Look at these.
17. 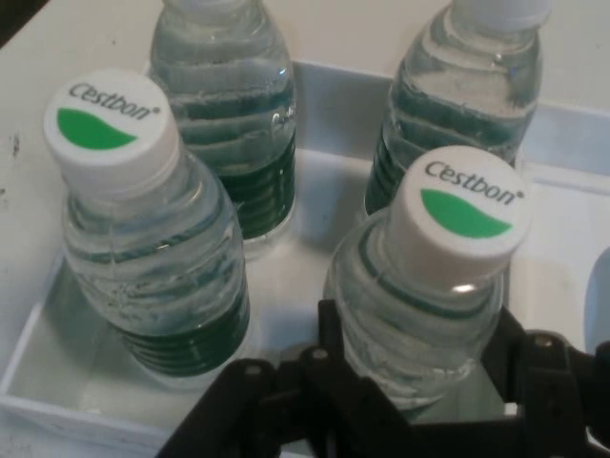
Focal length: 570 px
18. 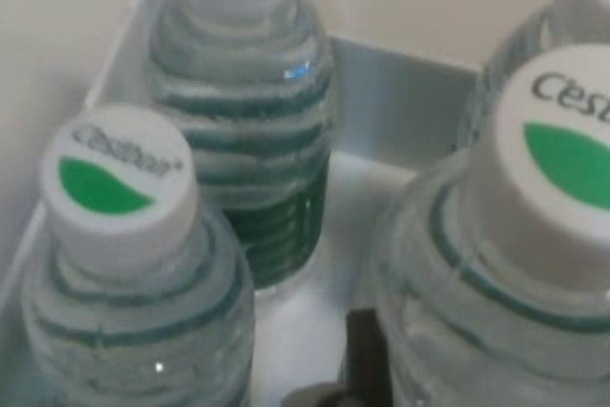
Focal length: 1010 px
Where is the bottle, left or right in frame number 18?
left
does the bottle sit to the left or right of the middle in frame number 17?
right
